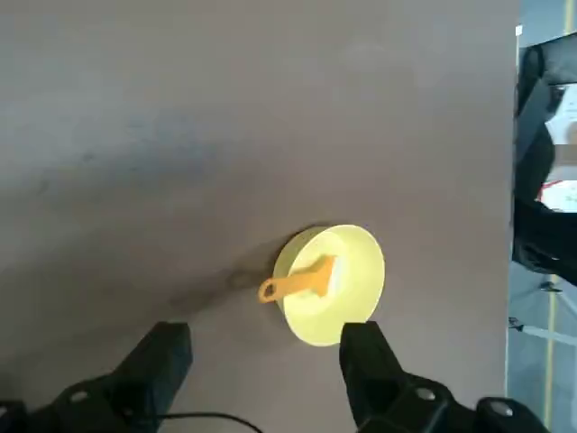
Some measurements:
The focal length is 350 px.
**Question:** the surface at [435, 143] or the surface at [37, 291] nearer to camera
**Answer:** surface at [37, 291]

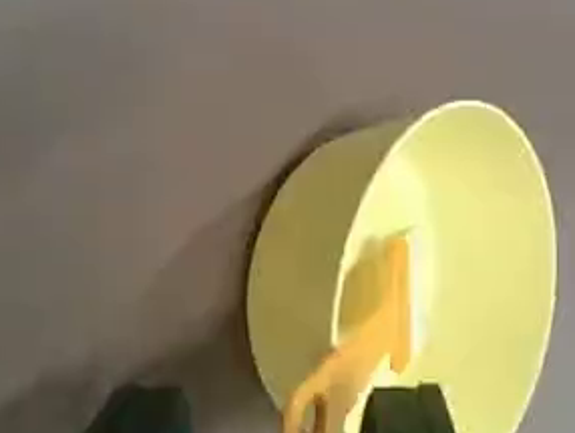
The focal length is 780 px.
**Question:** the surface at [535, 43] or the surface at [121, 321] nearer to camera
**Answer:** surface at [121, 321]

